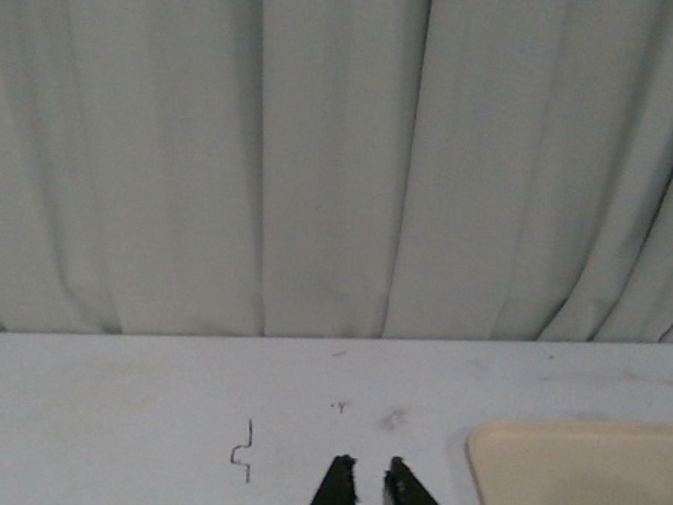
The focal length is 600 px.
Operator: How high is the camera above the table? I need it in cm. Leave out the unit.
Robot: 32.4
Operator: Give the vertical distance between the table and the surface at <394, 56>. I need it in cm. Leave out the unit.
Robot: 27.8
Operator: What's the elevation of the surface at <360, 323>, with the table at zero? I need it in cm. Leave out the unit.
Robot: 2.6
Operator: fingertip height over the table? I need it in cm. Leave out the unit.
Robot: 25.4
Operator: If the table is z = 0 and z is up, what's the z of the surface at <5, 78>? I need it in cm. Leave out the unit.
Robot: 25.7
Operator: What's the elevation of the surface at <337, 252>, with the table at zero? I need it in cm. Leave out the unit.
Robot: 11.2
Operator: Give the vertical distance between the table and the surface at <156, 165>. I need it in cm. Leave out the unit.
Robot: 19.1
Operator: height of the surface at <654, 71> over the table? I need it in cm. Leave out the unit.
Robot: 27.2
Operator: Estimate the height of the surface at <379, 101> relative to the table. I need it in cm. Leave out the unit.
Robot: 24.5
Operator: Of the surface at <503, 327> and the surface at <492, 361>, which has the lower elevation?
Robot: surface at <492, 361>
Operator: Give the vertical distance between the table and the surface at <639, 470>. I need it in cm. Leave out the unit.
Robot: 0.0
